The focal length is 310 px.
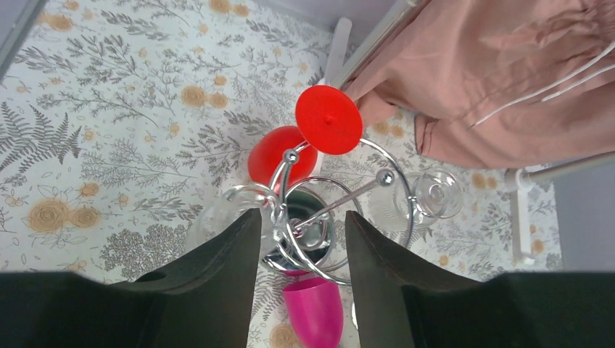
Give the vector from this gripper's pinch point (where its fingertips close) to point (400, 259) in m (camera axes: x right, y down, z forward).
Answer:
(0.028, 0.005, -0.061)

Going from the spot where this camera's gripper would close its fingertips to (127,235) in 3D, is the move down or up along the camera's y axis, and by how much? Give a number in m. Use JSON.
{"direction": "down", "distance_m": 0.063}

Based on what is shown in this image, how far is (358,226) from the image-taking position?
4.71 inches

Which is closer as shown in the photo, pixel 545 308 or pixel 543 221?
pixel 545 308

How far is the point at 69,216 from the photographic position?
415 millimetres

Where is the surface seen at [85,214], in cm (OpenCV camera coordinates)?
(-30.7, 5.2, 42.2)

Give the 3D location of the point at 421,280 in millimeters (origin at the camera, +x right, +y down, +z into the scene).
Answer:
(26, 24, 71)

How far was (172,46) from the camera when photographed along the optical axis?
53.0 centimetres

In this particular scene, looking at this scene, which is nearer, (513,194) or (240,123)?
(240,123)

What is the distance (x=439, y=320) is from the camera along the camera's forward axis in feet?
0.17

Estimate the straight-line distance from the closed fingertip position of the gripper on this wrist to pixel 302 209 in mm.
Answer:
321

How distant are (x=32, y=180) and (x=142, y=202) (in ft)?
0.45

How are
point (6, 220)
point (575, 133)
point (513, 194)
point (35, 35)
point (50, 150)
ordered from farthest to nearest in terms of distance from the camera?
point (513, 194), point (575, 133), point (35, 35), point (50, 150), point (6, 220)

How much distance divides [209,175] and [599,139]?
0.62 meters

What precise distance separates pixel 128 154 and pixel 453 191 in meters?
0.60

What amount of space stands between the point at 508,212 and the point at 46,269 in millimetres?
839

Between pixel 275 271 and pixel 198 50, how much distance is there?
1.315 feet

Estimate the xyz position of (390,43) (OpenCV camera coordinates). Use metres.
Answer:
(0.113, -0.187, 0.433)

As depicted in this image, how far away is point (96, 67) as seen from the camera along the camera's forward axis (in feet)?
1.57

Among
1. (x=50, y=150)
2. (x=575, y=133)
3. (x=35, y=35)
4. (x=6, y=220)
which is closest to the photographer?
(x=6, y=220)

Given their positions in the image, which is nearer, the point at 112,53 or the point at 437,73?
the point at 437,73

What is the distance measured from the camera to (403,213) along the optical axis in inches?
22.83

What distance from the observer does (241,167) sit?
1.688 ft

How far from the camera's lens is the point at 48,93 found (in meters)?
0.45

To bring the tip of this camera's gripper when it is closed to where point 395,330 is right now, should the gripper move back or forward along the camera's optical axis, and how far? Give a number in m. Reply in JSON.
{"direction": "back", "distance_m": 0.081}

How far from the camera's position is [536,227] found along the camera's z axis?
0.71 meters

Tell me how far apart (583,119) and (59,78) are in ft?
2.59
